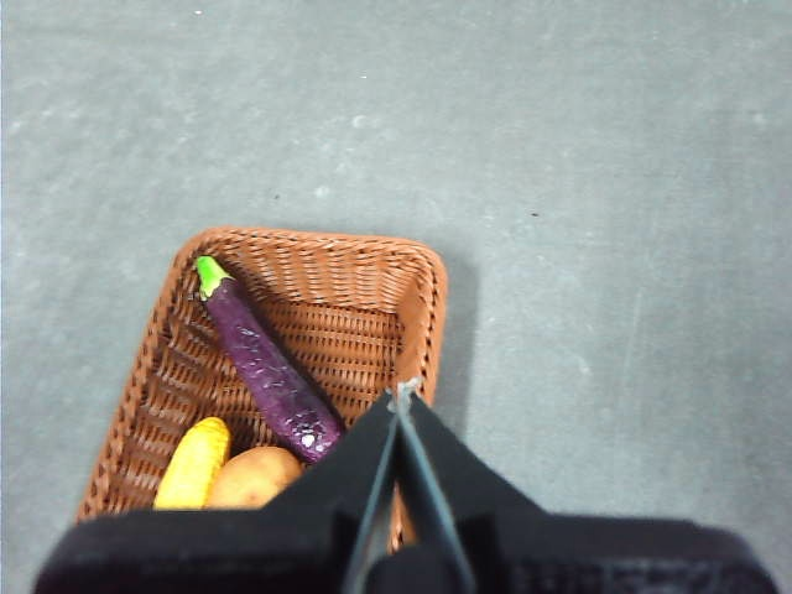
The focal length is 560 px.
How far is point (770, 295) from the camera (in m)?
0.41
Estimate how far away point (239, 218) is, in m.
0.48
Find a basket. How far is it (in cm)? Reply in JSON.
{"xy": [408, 274], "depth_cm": 39.0}
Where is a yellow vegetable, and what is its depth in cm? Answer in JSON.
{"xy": [192, 464], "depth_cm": 33.9}
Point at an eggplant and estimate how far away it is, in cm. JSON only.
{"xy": [266, 373], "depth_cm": 36.1}
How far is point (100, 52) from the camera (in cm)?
59.5
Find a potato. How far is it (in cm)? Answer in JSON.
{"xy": [254, 475], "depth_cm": 31.7}
